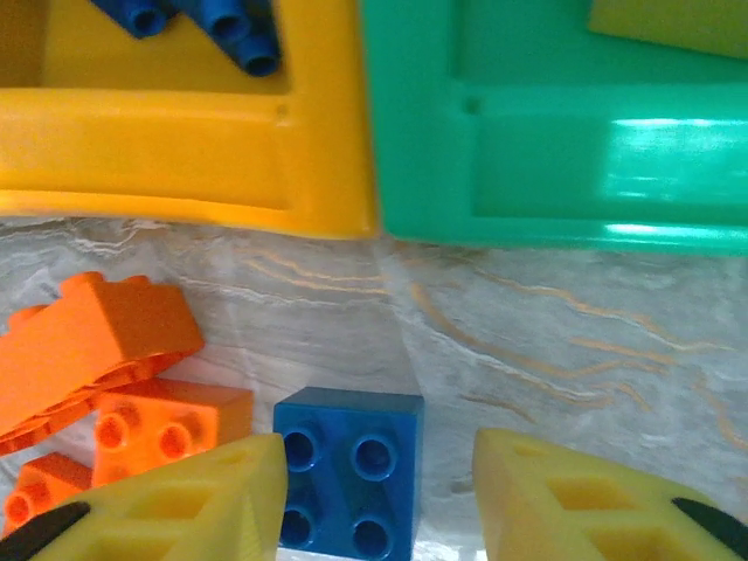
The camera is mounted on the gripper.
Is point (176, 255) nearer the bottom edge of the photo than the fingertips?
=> No.
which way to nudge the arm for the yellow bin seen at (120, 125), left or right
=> The yellow bin seen at (120, 125)? left.
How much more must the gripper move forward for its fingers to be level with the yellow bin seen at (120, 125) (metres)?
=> 0.017 metres in the pointing direction.
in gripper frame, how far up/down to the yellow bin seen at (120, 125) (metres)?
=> The up/down move of the end effector in its own frame that lines it up with the yellow bin seen at (120, 125) is 0.062 metres up.
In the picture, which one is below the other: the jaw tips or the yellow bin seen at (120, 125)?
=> In the picture, the jaw tips are below the yellow bin seen at (120, 125).
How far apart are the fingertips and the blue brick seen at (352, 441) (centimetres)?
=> About 0.7 centimetres from the blue brick seen at (352, 441).
